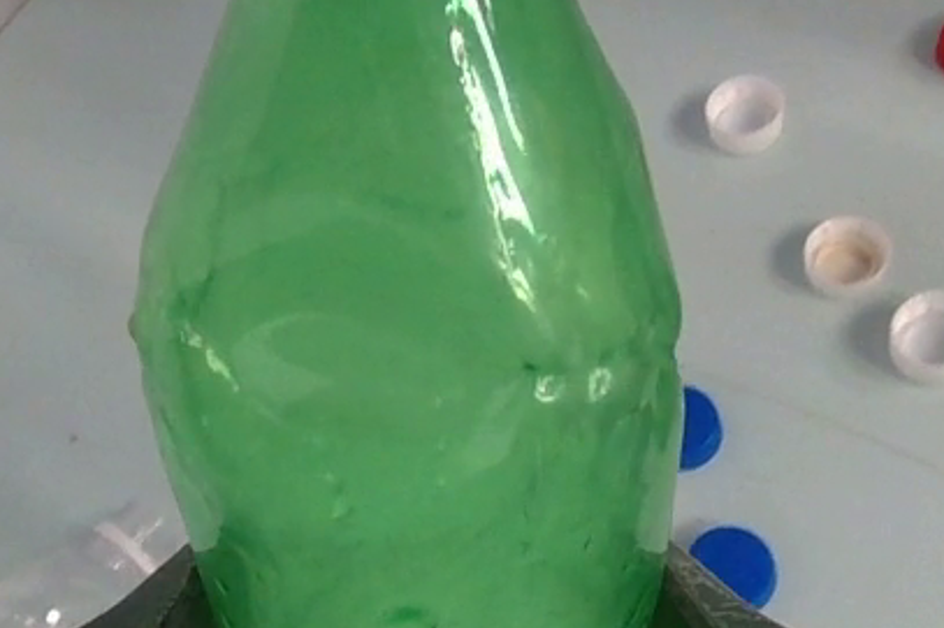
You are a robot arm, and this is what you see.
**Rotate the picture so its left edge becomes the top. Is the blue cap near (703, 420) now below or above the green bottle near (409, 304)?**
below

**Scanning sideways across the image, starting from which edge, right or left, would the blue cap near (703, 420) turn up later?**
left

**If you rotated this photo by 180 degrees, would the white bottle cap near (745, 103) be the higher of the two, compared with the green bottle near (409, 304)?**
no

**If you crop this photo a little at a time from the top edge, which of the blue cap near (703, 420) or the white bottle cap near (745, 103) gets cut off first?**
the white bottle cap

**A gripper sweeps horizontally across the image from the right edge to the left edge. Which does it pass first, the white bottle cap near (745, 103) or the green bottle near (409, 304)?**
the white bottle cap

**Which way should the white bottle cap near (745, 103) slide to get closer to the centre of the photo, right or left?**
left

